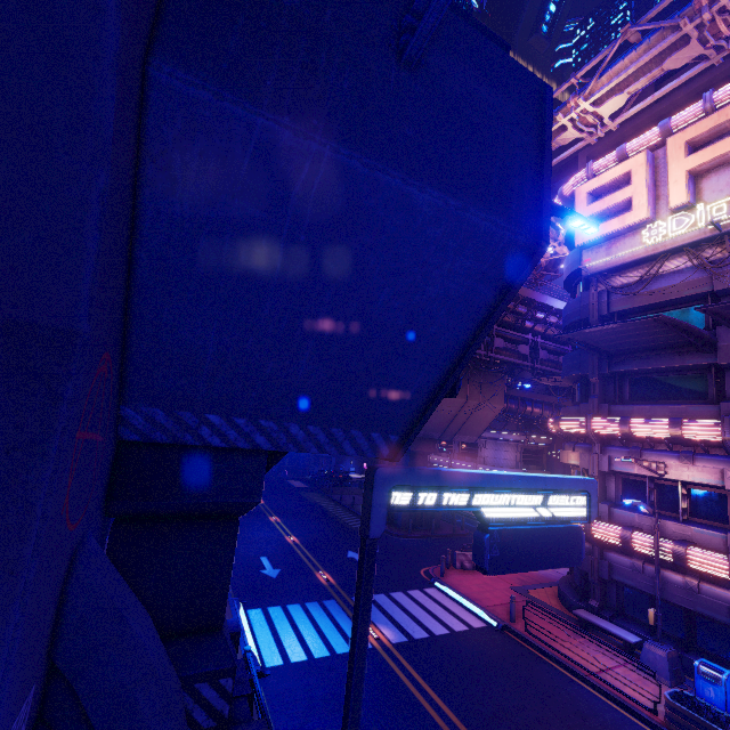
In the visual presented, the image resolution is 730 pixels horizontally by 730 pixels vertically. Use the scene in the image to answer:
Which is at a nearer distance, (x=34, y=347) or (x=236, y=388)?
(x=34, y=347)

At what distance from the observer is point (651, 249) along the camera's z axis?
16.1 meters

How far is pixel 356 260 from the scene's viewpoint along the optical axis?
15.4ft

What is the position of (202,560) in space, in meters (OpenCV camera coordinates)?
(-2.85, 3.42, 6.39)

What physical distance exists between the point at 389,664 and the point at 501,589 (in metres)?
9.73

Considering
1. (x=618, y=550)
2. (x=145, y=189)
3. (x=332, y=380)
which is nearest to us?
(x=145, y=189)

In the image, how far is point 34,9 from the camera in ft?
7.14

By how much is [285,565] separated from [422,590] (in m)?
7.55

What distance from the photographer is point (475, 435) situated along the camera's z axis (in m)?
33.8

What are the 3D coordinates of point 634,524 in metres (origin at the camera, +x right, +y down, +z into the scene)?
(11.73, 6.92, 15.87)

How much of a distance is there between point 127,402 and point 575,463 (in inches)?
791

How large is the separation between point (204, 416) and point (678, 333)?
52.9 ft

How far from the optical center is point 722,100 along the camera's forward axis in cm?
1502

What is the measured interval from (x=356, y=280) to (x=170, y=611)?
6.25 m

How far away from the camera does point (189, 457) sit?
6102mm

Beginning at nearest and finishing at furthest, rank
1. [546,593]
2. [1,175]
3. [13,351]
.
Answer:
[1,175] → [13,351] → [546,593]

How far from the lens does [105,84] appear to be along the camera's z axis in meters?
2.43

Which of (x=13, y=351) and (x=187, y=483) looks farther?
(x=187, y=483)

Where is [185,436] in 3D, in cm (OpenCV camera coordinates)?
(-288, 114, 585)

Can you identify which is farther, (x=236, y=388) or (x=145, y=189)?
(x=236, y=388)

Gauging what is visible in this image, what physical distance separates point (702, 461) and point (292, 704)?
660 inches

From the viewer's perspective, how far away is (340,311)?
5113mm

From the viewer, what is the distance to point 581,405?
61.2ft
